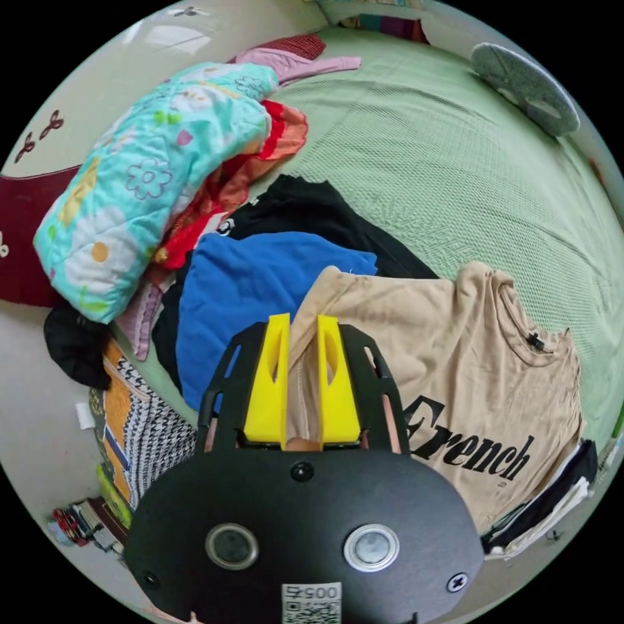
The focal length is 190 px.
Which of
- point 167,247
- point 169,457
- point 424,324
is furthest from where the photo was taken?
point 169,457

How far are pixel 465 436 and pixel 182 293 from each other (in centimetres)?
44.9

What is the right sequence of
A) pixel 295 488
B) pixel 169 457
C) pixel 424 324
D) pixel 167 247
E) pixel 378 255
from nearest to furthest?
pixel 295 488 < pixel 424 324 < pixel 378 255 < pixel 167 247 < pixel 169 457

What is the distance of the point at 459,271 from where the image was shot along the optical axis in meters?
0.189

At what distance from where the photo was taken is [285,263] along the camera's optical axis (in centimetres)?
21.8

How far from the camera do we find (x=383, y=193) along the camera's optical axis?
240 mm

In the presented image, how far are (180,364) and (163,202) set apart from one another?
238mm

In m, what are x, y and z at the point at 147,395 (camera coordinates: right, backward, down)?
(-0.443, -0.370, 0.215)

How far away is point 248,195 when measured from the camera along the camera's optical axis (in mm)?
291

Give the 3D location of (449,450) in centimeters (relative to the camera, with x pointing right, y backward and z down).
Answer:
(20.1, -19.1, 19.5)

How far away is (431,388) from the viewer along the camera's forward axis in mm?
197

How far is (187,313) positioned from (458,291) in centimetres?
34.3

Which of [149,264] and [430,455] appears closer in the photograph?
[430,455]

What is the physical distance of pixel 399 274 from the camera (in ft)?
0.678

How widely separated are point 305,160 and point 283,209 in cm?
12.8

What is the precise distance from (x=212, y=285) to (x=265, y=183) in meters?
0.199

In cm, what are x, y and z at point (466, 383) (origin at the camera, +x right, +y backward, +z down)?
(20.2, -19.2, 8.9)

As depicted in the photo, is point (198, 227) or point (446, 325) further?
point (198, 227)

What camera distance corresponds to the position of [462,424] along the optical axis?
184mm

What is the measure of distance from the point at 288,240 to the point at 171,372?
0.287m

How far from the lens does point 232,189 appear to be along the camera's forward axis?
28.5cm

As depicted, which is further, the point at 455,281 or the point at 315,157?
the point at 315,157

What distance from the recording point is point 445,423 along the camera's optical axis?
18.9 centimetres
